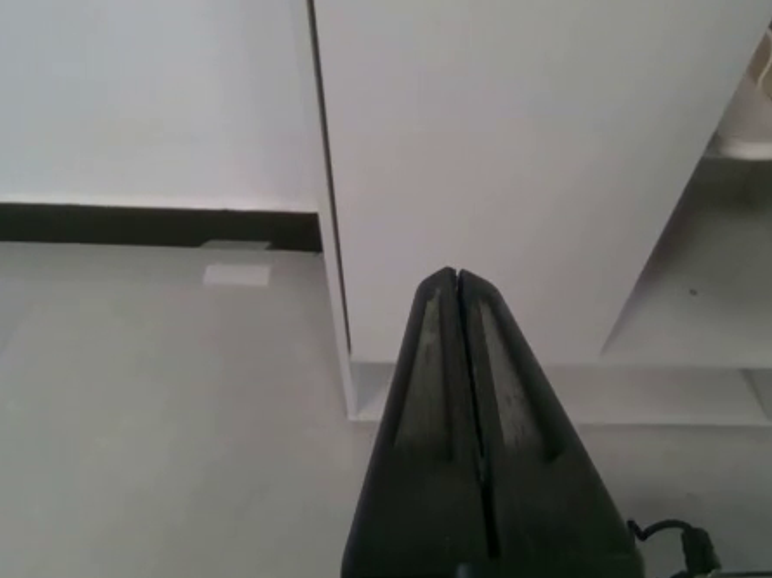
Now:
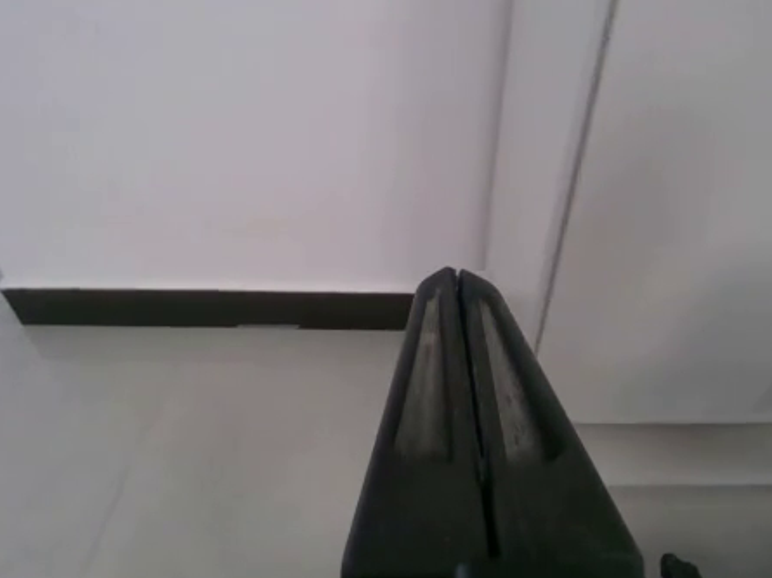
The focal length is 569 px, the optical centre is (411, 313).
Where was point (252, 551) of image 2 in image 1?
[92, 475]
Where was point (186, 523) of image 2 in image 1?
[30, 446]
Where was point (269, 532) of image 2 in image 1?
[112, 457]
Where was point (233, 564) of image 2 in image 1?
[71, 488]
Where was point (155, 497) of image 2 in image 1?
[2, 420]
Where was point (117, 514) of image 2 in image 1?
out of view
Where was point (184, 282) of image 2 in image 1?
[46, 196]
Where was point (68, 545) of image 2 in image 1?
out of view
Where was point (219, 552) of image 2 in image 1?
[59, 476]
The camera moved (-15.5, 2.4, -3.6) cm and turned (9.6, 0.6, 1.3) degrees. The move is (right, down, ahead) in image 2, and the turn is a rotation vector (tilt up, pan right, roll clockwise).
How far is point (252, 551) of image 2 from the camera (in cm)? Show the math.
Same point in image 1: (92, 475)
Lens distortion: small
Corrected for the turn = (92, 475) rotated by (-9.6, -0.6, -1.3) degrees = (68, 594)
Parallax in x = 68 − 252 = -184 px
Pixels from centre = 68 − 411 = -343 px
Depth = (focal length × move right − pixels from centre × move ahead) / parallax = (569 × (-15.5) − (-343) × (-3.6)) / (-184) = (-8819.5 − 1234.8) / (-184) = -10054.3 / (-184) = 54.6 cm
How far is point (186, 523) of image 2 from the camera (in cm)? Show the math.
Same point in image 1: (30, 446)
Lens distortion: small
Corrected for the turn = (30, 446) rotated by (-9.6, -0.6, -1.3) degrees = (3, 563)
Parallax in x = 3 − 186 = -183 px
Pixels from centre = 3 − 411 = -408 px
Depth = (focal length × move right − pixels from centre × move ahead) / parallax = (569 × (-15.5) − (-408) × (-3.6)) / (-183) = (-8819.5 − 1468.8) / (-183) = -10288.3 / (-183) = 56.2 cm
